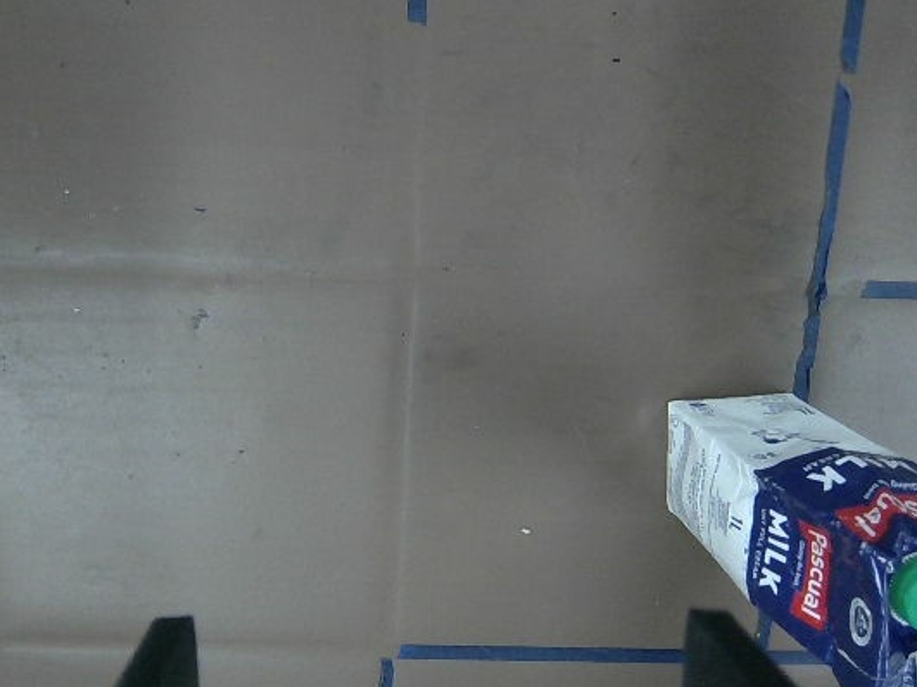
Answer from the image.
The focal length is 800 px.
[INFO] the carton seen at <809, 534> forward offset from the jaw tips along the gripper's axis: 17 cm
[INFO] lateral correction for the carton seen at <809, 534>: Right
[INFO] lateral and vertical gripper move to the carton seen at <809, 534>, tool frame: Right: 17 cm / down: 4 cm
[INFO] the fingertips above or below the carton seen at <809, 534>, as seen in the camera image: Below
